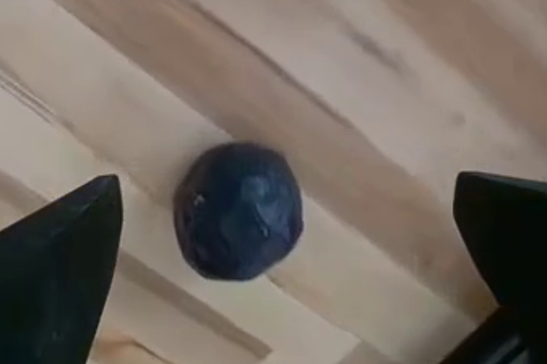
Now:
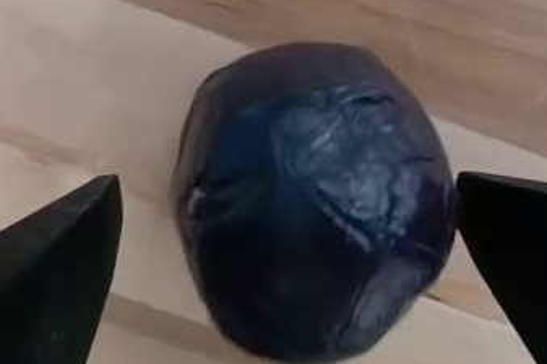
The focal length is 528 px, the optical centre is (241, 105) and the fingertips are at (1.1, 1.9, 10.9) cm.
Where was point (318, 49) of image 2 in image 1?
[265, 152]
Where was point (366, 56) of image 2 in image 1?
[282, 159]
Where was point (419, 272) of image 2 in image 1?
[278, 245]
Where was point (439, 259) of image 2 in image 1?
[286, 242]
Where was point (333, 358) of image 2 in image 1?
[239, 278]
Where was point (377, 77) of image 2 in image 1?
[285, 169]
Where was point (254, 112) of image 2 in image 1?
[234, 172]
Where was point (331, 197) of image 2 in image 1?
[258, 212]
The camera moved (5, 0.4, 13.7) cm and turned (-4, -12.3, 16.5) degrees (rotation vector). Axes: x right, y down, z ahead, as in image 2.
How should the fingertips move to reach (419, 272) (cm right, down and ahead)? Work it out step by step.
Match in image 1: (278, 245)
Lens distortion: small
Corrected for the turn = (278, 245) rotated by (4, 12.3, -16.5) degrees = (427, 179)
Shift in y = 179 − 272 = -93 px
Pixels from centre = 179 − 105 = 74 px
Depth = (focal length × move down − pixels from centre × move ahead) ÷ shift = (528 × 0.4 − 74 × 13.7) ÷ (-93) = (211.2 − 1013.8) ÷ (-93) = -802.6 ÷ (-93) = 8.6 cm
Right of the camera = (x − centre x) × depth ÷ focal length = (419 − 241) × 8.6 ÷ 528 = 2.9 cm
Down from the camera = (y − centre y) × depth ÷ focal length = (272 − 105) × 8.6 ÷ 528 = 2.7 cm
Offset = (right, down, depth) − fingertips = (2.9, 2.7, 8.6) − (1.1, 1.9, 10.9) = (1.8, 0.8, -2.3) cm
Would the fingertips close on that exact spot? yes
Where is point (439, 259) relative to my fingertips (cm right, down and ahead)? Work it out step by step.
Match in image 1: (286, 242)
Lens distortion: small
Corrected for the turn = (286, 242) rotated by (4, 12.3, -16.5) degrees = (435, 174)
Shift in y = 174 − 259 = -85 px
Pixels from centre = 174 − 105 = 69 px
Depth = (focal length × move down − pixels from centre × move ahead) ÷ shift = (528 × 0.4 − 69 × 13.7) ÷ (-85) = (211.2 − 945.3) ÷ (-85) = -734.1 ÷ (-85) = 8.6 cm
Right of the camera = (x − centre x) × depth ÷ focal length = (439 − 241) × 8.6 ÷ 528 = 3.2 cm
Down from the camera = (y − centre y) × depth ÷ focal length = (259 − 105) × 8.6 ÷ 528 = 2.5 cm
Offset = (right, down, depth) − fingertips = (3.2, 2.5, 8.6) − (1.1, 1.9, 10.9) = (2.1, 0.6, -2.3) cm
Would the fingertips close on that exact spot? maybe
